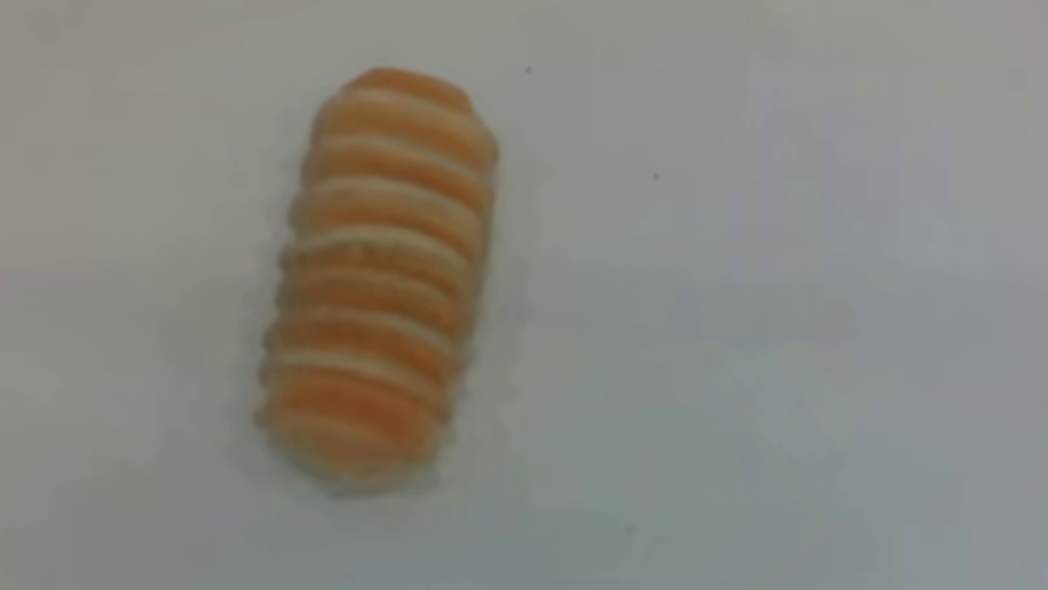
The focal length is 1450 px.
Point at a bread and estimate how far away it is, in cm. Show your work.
Pixel: (392, 211)
Opposite edges: (285, 258), (477, 297)
Apparent size = √((477 - 285)² + (297 - 258)²) = 196 px
Actual size ≈ 6.1 cm
Depth = focal length × actual size / apparent size = 1450 × 6.1 / 196 = 45.1 cm
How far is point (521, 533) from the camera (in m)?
0.452
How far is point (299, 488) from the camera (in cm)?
45.7
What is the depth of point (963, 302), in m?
0.495
